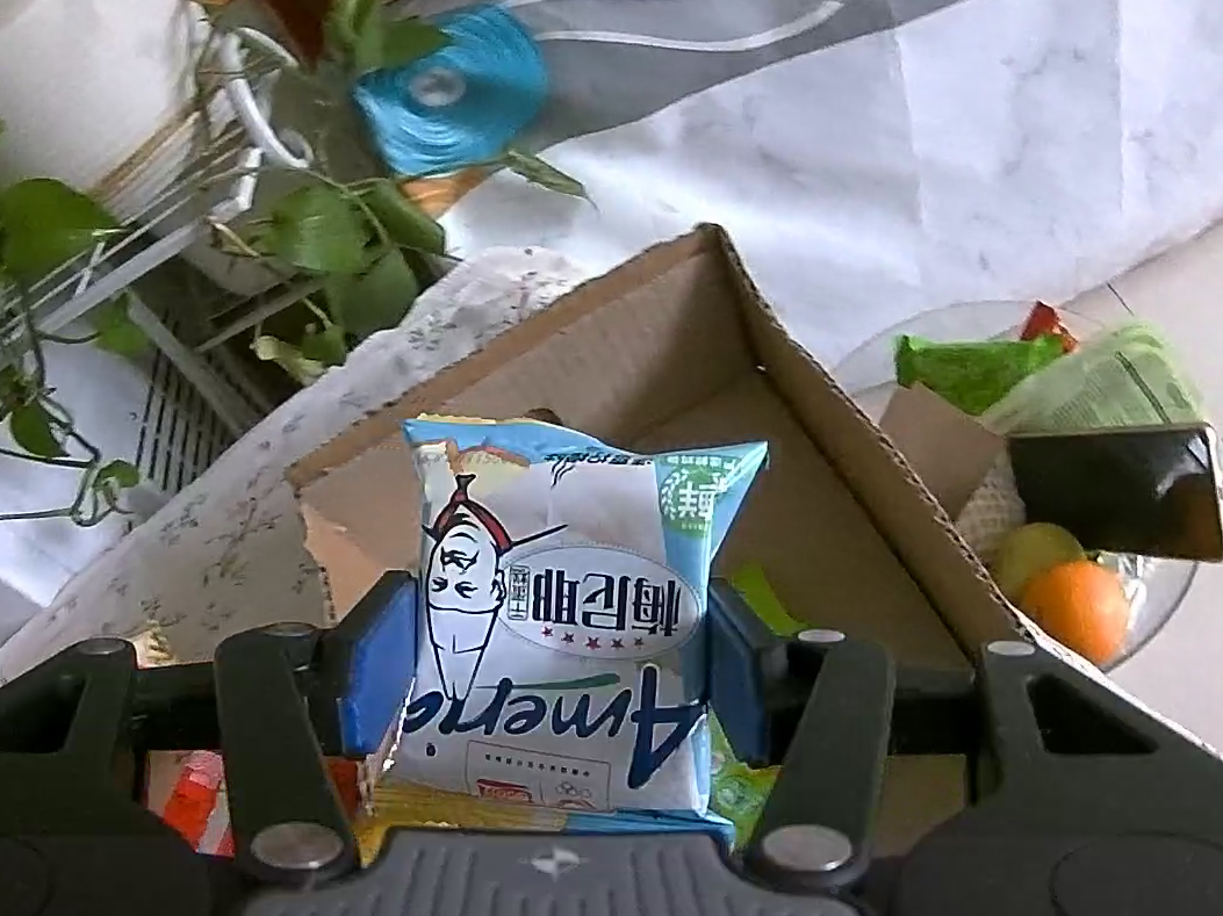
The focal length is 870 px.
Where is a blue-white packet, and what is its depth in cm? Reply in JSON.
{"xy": [568, 552], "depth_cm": 13.0}
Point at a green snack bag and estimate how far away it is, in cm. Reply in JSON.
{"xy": [982, 373], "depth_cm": 48.6}
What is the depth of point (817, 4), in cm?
43.0
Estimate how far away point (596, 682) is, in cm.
12.7
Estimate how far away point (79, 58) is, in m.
0.347
